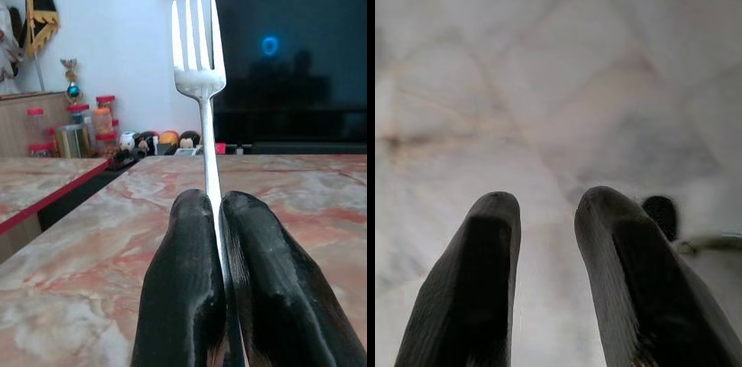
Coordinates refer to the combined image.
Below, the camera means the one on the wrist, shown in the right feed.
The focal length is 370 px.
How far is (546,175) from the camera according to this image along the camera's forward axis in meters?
0.660

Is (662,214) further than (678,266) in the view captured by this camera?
Yes

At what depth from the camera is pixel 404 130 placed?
70.3 centimetres

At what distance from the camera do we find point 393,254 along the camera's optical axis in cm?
69.6

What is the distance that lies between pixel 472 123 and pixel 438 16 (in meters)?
0.243

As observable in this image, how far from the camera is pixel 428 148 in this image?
68.9cm

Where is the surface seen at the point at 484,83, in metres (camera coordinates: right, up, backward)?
(-0.139, 0.188, -0.683)

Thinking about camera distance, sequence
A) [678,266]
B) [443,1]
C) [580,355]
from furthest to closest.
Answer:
[443,1] > [580,355] > [678,266]

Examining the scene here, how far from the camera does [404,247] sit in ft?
2.269

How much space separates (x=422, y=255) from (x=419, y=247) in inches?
0.64

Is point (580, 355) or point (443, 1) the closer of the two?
point (580, 355)

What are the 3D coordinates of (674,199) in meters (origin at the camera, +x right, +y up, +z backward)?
(0.194, -0.026, -0.641)

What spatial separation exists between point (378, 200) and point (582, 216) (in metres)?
0.708

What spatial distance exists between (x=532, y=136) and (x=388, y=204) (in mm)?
316

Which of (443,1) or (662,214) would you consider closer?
(662,214)

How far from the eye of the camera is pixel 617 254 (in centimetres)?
7.0

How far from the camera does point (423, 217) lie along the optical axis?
684 mm

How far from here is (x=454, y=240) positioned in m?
0.074

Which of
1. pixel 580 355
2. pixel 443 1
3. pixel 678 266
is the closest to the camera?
pixel 678 266

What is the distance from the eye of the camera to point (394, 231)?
69.6 cm

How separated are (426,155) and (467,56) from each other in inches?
8.16

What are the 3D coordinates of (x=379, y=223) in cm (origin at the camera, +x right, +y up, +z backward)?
(-35.6, -7.9, -70.3)

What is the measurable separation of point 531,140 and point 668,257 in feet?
1.988
